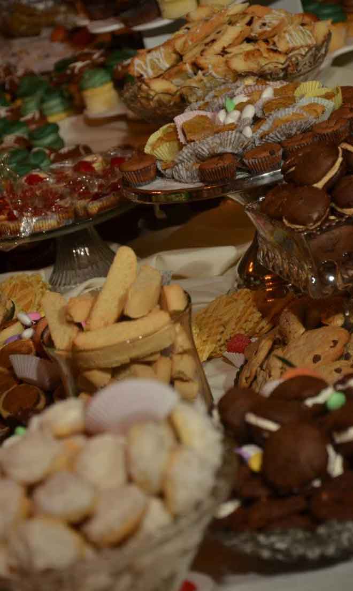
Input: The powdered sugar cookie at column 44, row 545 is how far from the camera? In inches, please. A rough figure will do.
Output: 28
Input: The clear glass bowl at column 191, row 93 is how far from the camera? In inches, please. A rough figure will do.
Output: 62
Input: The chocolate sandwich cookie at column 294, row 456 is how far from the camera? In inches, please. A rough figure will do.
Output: 31
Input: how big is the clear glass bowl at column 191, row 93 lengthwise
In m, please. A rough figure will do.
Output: 0.26
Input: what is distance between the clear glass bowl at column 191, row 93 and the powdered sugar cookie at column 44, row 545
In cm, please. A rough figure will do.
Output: 96
